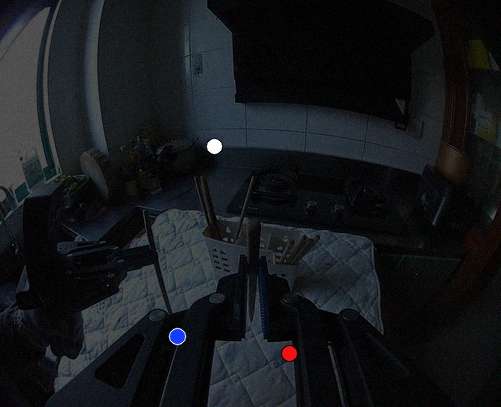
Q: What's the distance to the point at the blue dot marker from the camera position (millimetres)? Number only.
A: 61
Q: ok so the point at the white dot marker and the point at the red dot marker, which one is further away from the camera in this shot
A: point at the white dot marker
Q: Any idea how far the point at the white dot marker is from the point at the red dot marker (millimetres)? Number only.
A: 1095
